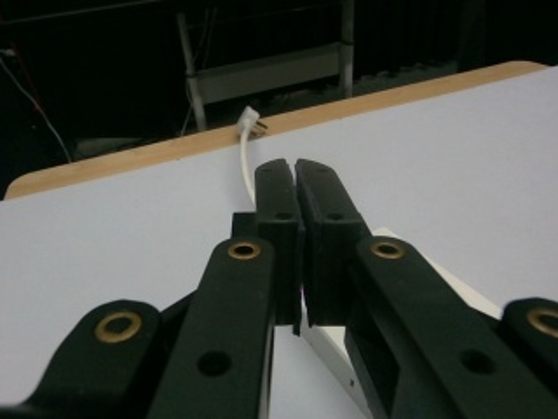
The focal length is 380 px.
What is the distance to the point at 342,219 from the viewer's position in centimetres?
8.7

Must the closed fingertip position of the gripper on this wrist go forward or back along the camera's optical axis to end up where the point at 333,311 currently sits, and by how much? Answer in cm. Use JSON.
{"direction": "back", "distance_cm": 2.2}

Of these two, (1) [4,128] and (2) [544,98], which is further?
(1) [4,128]

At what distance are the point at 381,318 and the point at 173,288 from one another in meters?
0.221

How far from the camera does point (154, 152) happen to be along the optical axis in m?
0.478

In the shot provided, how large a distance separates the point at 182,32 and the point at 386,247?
5.643 feet

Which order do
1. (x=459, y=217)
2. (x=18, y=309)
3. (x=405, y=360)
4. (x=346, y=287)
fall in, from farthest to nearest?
(x=459, y=217) > (x=18, y=309) > (x=346, y=287) > (x=405, y=360)

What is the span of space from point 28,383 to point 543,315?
25.2 centimetres

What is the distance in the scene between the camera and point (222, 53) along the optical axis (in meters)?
2.016

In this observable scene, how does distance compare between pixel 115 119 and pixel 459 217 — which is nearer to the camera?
pixel 459 217

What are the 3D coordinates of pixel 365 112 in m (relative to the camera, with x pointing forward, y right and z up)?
(0.527, 0.118, 0.134)

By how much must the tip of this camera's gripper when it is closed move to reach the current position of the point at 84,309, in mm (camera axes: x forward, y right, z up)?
(142, -139, -67)

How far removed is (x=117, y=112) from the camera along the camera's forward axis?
1942mm

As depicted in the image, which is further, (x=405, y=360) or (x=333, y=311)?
(x=333, y=311)

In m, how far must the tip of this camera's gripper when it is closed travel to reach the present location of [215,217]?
0.227

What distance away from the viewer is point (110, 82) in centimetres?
185.7

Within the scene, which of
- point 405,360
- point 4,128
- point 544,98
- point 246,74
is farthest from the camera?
point 246,74

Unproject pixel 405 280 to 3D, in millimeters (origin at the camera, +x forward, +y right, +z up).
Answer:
(68, 23, -13)

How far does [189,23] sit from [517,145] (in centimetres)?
182.5

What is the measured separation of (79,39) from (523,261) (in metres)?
2.036

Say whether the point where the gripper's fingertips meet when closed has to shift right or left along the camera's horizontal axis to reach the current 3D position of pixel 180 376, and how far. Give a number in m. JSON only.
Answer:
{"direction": "left", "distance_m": 0.019}

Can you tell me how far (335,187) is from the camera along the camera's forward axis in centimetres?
10.2

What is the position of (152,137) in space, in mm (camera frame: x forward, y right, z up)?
(2060, -698, 399)

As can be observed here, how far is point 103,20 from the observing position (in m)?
0.947

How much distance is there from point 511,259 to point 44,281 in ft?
1.111

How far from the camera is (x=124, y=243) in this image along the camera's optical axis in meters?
0.310

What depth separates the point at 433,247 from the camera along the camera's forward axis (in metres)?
0.280
